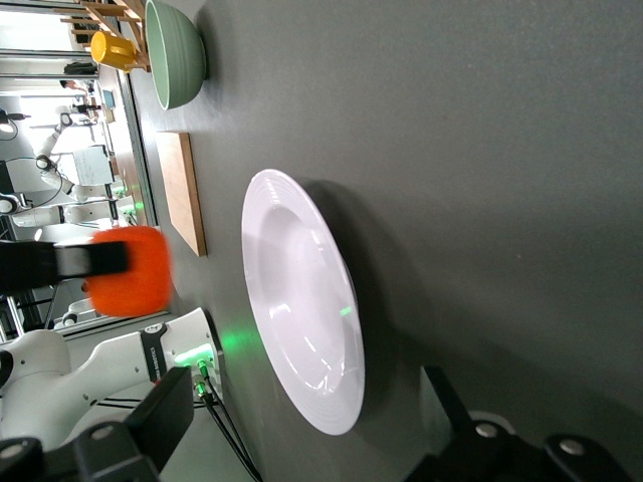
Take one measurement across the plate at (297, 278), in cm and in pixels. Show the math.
Actual span ≈ 20.6 cm
Edges: (268, 170), (338, 434)
Apparent span = √((338 − 268)² + (434 − 170)²) = 273 px
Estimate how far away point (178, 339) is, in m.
0.847
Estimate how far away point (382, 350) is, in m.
0.277
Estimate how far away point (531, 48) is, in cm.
14.5
